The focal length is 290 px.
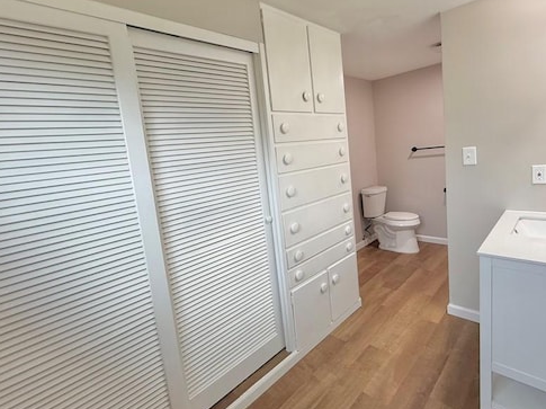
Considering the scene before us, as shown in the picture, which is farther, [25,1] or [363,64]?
[363,64]

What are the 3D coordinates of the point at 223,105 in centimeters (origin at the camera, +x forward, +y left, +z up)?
(151, 26, 53)

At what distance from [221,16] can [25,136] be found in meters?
1.03

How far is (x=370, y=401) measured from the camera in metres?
1.60

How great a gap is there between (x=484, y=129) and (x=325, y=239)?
4.20ft

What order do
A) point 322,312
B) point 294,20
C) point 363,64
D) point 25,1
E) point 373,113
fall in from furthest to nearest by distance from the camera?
point 373,113 > point 363,64 > point 322,312 > point 294,20 > point 25,1

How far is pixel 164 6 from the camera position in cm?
125

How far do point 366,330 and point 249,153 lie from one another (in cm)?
155

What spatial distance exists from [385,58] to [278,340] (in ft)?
8.90

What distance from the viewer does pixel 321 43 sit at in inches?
76.1

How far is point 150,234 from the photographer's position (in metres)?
1.26

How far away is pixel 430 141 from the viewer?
3.39m

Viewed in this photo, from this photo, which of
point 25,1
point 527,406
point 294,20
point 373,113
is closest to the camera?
point 25,1

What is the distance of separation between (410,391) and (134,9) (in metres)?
2.30

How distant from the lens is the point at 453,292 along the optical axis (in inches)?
86.6

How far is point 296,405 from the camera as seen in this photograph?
1644 millimetres

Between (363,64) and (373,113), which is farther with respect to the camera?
(373,113)

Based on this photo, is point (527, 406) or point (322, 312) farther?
point (322, 312)

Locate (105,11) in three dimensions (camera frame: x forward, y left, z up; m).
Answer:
(1.08, 0.64, 0.74)

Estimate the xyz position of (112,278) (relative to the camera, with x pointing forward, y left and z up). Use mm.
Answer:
(1186, 635, -288)

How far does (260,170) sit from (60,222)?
0.97 m

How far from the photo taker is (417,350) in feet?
6.24

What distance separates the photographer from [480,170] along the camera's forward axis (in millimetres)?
1905
